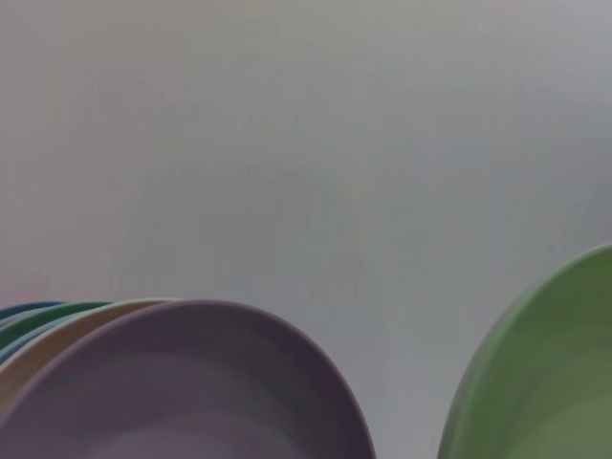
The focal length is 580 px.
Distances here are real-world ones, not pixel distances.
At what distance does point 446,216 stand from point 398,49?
145 mm

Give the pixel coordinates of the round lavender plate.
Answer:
(191,382)

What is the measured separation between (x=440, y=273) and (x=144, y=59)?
0.936 feet

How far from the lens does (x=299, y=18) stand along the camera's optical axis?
0.47 meters

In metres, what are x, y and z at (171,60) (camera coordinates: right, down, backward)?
(-0.096, -0.128, -0.439)

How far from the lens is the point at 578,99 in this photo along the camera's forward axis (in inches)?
20.92

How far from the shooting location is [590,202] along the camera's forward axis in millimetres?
523

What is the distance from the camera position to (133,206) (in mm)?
422

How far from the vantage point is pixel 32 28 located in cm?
41.0

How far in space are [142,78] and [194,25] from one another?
5.8 cm

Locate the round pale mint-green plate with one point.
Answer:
(545, 382)

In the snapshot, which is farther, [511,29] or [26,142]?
[511,29]

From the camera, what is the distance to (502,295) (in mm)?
492

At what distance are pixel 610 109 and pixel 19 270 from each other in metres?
0.51

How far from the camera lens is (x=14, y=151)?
40.2 centimetres

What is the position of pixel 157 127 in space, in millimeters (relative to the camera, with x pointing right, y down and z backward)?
(-105, -77, -432)

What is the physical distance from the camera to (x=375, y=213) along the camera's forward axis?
0.47 meters
